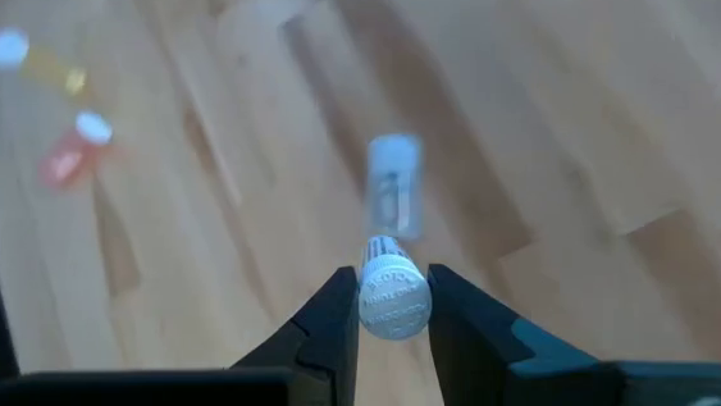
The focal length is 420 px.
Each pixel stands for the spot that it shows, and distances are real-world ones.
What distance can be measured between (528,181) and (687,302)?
0.110 metres

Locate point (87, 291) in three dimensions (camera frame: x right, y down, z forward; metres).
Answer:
(-0.218, 0.071, 0.324)

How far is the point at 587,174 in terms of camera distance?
25.6 cm

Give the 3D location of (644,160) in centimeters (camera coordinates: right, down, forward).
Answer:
(17.1, -2.5, 25.0)

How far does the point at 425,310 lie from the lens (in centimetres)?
9.6

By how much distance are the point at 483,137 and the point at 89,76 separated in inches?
13.24

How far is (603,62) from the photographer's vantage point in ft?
0.867

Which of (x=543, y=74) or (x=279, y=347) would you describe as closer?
(x=279, y=347)

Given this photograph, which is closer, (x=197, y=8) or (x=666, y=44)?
(x=666, y=44)

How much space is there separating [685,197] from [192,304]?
32.9 cm

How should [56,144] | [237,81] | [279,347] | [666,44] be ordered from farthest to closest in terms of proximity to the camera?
[56,144] → [237,81] → [666,44] → [279,347]

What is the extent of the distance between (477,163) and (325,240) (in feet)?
0.372

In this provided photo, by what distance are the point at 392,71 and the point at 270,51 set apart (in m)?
0.098

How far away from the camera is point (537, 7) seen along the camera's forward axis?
0.916 feet

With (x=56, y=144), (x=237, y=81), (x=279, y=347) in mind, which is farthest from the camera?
(x=56, y=144)

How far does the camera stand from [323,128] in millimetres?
300

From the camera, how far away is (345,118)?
297 mm

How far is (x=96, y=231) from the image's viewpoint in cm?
33.0

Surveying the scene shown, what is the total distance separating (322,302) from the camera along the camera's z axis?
81 mm

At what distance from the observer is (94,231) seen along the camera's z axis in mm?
331

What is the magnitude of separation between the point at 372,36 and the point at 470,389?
0.277 meters

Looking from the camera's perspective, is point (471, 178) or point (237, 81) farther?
point (237, 81)

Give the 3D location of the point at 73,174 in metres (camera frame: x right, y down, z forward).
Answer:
(-0.243, -0.024, 0.345)
